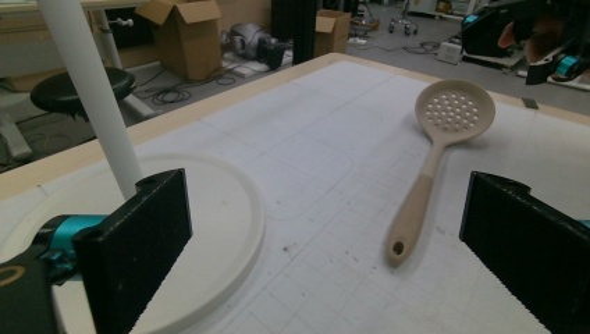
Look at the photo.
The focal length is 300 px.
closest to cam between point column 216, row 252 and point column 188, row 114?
point column 216, row 252
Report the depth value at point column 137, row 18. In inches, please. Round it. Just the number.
87
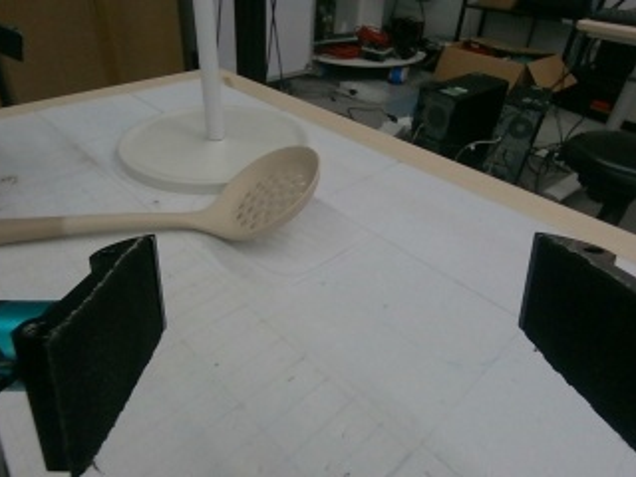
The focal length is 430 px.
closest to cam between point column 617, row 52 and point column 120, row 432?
point column 120, row 432
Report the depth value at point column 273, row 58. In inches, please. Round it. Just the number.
97
